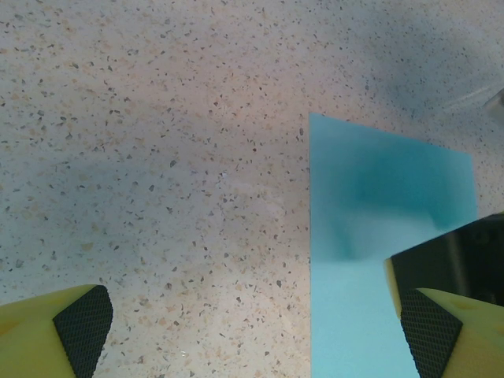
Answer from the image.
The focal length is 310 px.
To grasp the blue paper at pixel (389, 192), the jaws have to slide right.
To be level with the blue paper, the gripper must still advance 15.1 centimetres.
